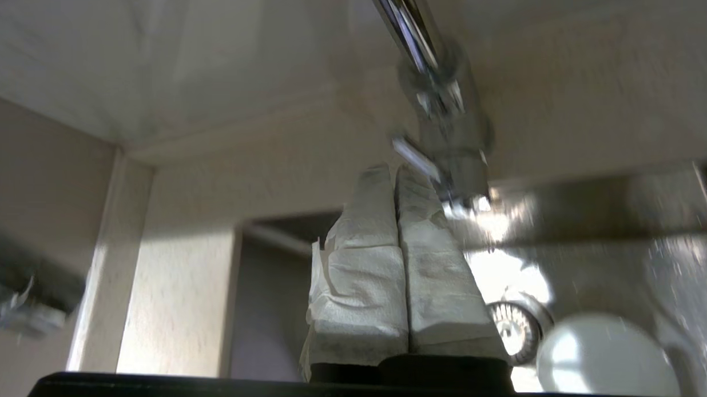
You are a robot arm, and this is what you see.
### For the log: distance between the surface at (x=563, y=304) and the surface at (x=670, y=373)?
4.3 inches

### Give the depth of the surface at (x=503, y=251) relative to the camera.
19.5 inches

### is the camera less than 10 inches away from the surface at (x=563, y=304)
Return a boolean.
false

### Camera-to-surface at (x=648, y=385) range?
14.5 inches

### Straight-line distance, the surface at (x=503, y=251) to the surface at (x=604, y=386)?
7.1 inches

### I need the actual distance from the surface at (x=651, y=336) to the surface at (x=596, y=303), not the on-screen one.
2.2 inches

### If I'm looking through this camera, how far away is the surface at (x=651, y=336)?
15.0 inches

